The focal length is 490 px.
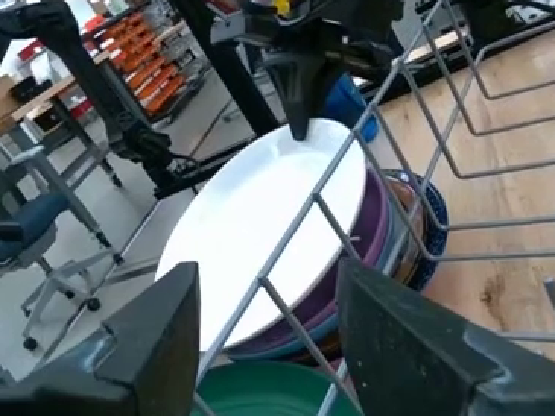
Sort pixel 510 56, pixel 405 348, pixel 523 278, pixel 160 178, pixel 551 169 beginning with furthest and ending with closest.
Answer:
pixel 160 178 → pixel 510 56 → pixel 551 169 → pixel 523 278 → pixel 405 348

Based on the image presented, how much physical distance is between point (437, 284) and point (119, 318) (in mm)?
361

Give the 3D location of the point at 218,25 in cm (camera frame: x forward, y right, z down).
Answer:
(41.8, -5.2, -15.7)

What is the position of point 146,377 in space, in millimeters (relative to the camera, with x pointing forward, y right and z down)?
(62, -17, 22)

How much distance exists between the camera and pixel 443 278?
403mm

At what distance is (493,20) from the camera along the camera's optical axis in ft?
2.245

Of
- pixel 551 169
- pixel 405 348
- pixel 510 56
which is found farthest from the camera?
pixel 510 56

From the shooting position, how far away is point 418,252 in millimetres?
373

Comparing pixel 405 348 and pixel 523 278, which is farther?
pixel 523 278

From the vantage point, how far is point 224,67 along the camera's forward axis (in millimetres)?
830

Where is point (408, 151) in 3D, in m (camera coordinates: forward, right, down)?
(0.593, 0.150, -0.067)

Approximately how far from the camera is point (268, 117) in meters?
0.883

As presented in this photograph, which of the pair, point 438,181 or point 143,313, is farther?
point 438,181

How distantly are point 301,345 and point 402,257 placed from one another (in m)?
0.095

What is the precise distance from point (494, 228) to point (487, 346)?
0.380 metres

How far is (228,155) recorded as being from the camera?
0.989 meters

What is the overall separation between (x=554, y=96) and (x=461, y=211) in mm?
184

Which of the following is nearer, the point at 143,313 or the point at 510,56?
the point at 143,313

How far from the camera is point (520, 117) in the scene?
53.0cm

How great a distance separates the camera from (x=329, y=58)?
445 mm

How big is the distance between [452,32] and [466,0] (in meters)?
0.080

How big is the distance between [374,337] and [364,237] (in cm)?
27.4

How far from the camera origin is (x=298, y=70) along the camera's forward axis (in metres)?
0.434
